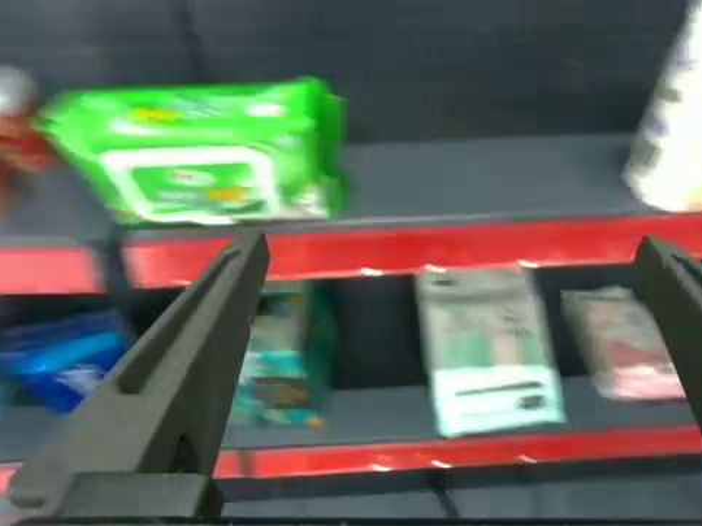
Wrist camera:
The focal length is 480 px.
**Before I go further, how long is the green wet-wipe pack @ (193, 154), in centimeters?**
Maybe 18.9 cm.

